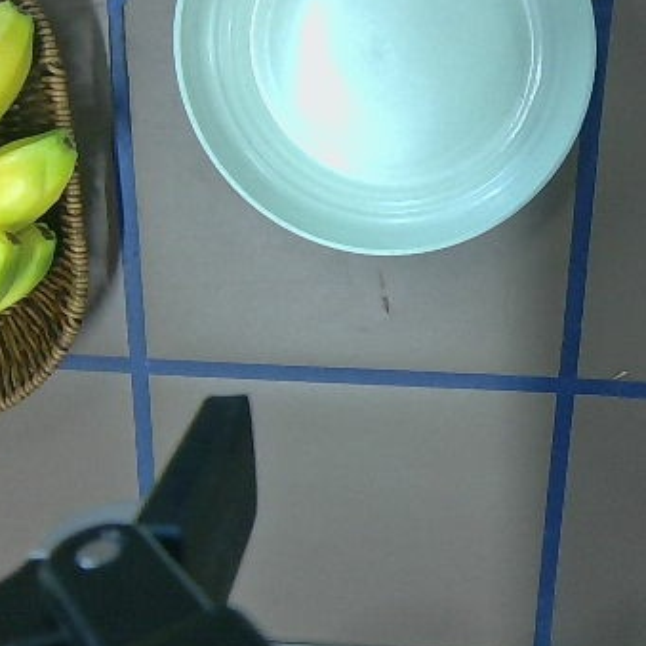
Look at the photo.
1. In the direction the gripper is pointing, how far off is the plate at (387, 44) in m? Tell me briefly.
The plate at (387, 44): 0.29 metres.
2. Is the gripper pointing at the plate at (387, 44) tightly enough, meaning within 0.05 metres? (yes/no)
No
